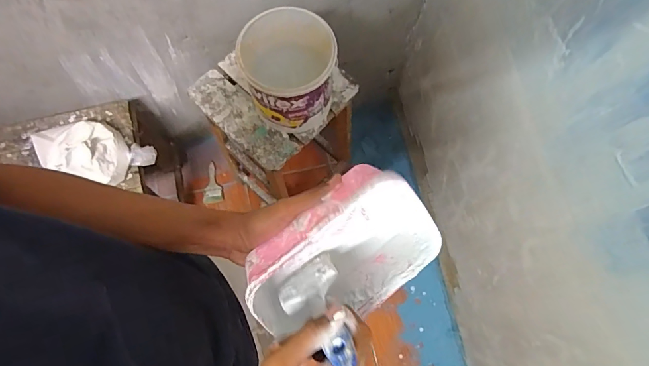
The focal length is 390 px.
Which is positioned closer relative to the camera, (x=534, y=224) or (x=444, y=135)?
(x=534, y=224)

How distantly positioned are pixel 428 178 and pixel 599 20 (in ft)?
2.70

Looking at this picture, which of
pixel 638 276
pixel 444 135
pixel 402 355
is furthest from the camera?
pixel 402 355

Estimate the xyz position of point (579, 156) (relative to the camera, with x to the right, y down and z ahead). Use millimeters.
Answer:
(416, -44, 645)

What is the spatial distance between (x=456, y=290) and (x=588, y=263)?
0.68m

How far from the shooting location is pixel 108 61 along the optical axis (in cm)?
104.6

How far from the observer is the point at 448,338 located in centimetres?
139.3

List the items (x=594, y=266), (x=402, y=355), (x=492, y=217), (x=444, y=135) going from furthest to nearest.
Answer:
(x=402, y=355) → (x=444, y=135) → (x=492, y=217) → (x=594, y=266)

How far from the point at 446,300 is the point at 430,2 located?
0.99 m

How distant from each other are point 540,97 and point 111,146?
101.2 cm

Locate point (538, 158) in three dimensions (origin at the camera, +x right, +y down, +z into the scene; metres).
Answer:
(0.406, -0.047, 0.747)

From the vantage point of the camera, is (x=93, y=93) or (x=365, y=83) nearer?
(x=93, y=93)

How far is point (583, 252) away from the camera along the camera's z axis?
2.254 feet

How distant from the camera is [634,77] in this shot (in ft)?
1.72

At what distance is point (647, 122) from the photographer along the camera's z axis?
0.52 m

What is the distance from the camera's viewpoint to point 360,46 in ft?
4.01

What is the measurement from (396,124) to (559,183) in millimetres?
841

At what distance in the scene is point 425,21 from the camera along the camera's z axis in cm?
112.9

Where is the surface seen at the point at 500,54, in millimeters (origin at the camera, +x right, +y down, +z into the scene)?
(356, -258, 795)

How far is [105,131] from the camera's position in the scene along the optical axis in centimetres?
105.4

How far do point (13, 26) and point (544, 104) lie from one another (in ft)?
3.66

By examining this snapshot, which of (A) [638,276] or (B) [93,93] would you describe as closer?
(A) [638,276]

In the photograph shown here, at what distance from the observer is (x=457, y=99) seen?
101.7cm
